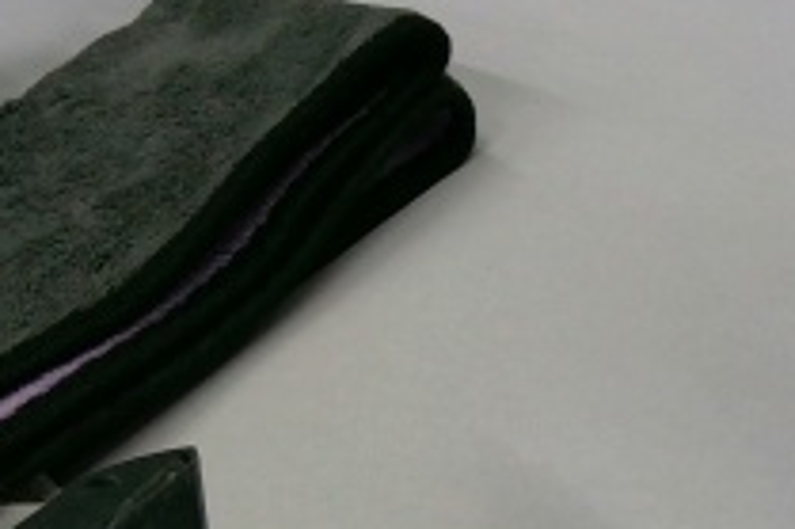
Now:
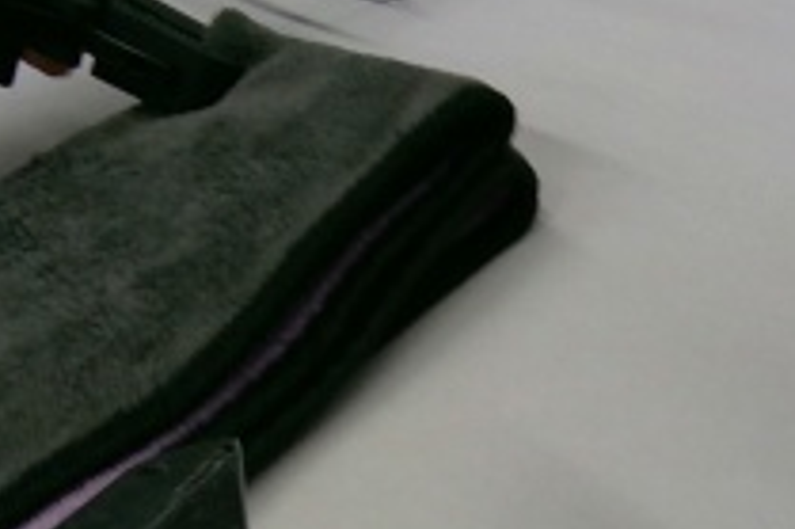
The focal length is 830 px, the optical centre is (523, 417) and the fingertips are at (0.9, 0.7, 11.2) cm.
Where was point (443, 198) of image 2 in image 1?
[385, 122]
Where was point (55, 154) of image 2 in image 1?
[25, 99]
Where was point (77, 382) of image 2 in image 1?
[39, 288]
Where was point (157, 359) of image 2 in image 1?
[113, 267]
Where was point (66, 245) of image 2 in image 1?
[36, 179]
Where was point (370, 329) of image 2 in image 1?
[312, 239]
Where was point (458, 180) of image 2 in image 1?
[396, 103]
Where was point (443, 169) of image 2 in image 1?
[382, 94]
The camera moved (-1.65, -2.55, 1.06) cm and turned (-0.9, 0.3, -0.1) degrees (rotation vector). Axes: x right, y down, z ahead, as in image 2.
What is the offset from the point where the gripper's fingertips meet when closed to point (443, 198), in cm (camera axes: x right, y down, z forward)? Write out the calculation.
In image 1: (385, 122)
Lens distortion: small
With the camera's turn undone = (385, 122) rotated by (0.9, -0.3, 0.1) degrees = (380, 107)
Parallax in y = 107 - 198 = -91 px
Pixels from centre = 107 - 417 = -310 px
Depth = (focal length * move down - pixels from centre * move ahead) / parallax = (830 * (-2.55) - (-310) * 1.06) / (-91) = (-2116.5 - (-328.6)) / (-91) = -1787.9 / (-91) = 19.6 cm
Right of the camera = (x - centre x) * depth / focal length = (443 - 523) * 19.6 / 830 = -1.9 cm
Down from the camera = (y - centre y) * depth / focal length = (198 - 417) * 19.6 / 830 = -5.2 cm
From the fingertips = (right, down, depth) - fingertips = (-1.9, -5.2, 19.6) - (0.9, 0.7, 11.2) = (-2.8, -5.9, 8.4) cm
Would closing now pinch that exact spot? no
